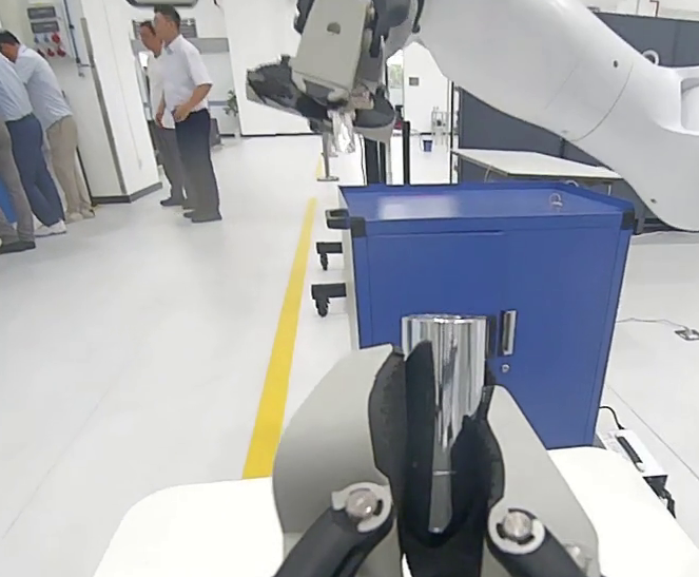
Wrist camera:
depth of the lock at (443, 373) 0.3 ft
whats closer to the camera pixel (254, 209) or pixel (13, 365) Pixel (13, 365)
I need the actual distance from pixel (13, 365) to the lock at (443, 373), not the on-screen one. 9.4 ft
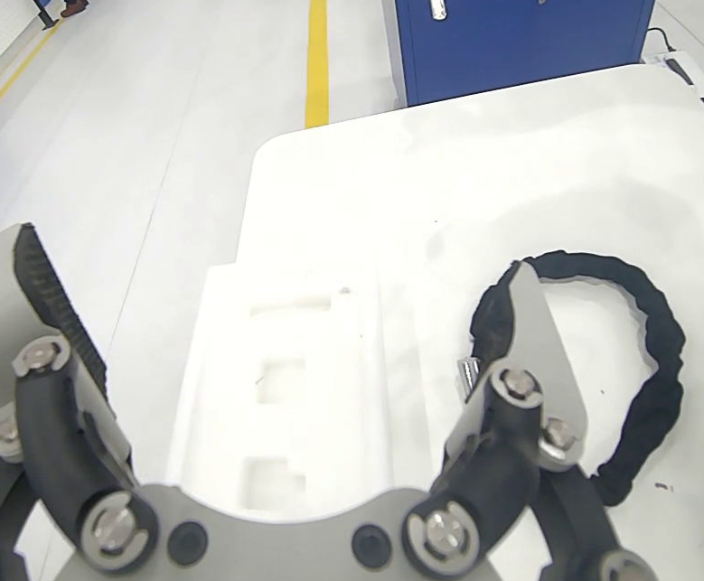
depth of pixel (690, 209) 1.6 ft
whats closer to the camera pixel (161, 413) or the lock at (673, 370) The lock at (673, 370)
I need the actual distance from pixel (278, 53) to pixel (3, 538), not the on-screen one. 7.7 ft
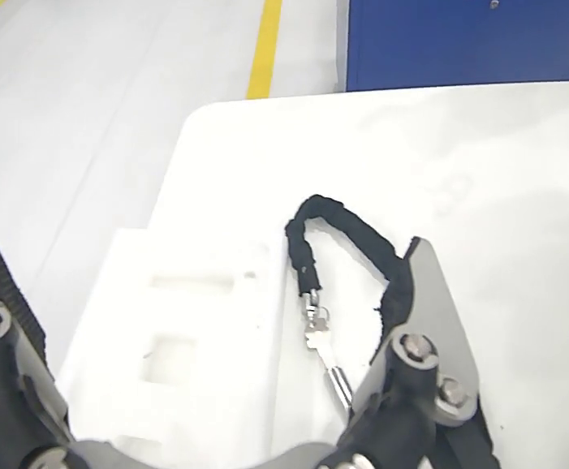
depth of the key at (314, 338) 1.3 ft
whats closer to the camera pixel (6, 245) or pixel (365, 234) Pixel (365, 234)
I need the actual distance from pixel (6, 245) to the key at (314, 338), not the on-screen one. 4.6 ft
